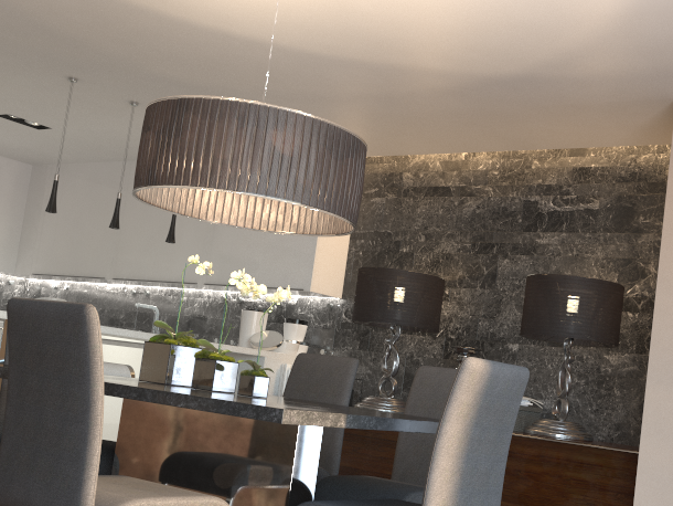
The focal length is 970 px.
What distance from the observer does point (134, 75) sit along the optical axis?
19.9 ft

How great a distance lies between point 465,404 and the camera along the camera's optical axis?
2.69 metres

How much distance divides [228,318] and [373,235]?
60.2 inches

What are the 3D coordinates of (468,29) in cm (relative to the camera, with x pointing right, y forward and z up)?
(60, 442, 101)

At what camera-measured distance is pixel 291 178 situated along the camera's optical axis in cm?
326

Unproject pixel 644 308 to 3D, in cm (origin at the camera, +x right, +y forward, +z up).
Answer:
(188, 574, -34)

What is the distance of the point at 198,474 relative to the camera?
342 cm

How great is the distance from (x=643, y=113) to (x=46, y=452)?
12.3 feet

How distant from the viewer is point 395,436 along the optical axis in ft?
19.4

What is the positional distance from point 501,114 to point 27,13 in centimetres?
256

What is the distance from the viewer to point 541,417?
606 centimetres

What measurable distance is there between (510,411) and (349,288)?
444 centimetres

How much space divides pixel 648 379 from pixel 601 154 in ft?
6.41

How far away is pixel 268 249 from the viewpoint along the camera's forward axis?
7409 millimetres

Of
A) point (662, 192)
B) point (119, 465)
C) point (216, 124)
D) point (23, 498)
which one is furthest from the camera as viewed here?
point (662, 192)

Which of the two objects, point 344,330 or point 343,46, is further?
point 344,330

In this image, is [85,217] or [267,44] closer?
[267,44]

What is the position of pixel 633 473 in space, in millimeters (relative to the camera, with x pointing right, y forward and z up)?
(1544, 4872, -1148)

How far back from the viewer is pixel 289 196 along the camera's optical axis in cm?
326

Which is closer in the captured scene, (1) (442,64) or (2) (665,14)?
(2) (665,14)

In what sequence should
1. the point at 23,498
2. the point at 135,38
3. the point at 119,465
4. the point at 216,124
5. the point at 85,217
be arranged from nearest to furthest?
1. the point at 23,498
2. the point at 216,124
3. the point at 119,465
4. the point at 135,38
5. the point at 85,217

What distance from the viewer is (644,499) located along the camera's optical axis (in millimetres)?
4548

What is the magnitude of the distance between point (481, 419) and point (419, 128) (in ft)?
12.0
